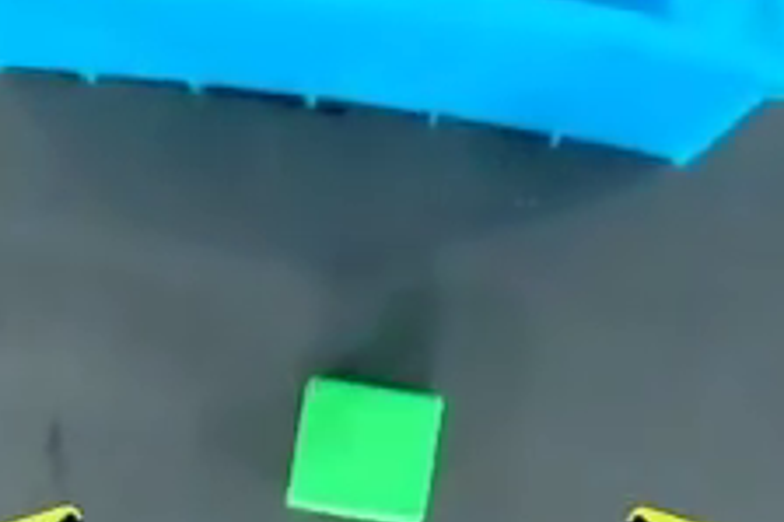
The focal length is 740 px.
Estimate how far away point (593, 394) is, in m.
0.189
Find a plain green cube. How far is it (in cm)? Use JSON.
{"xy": [362, 464], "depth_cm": 15.9}
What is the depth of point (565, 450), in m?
0.186
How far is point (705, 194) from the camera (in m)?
0.199
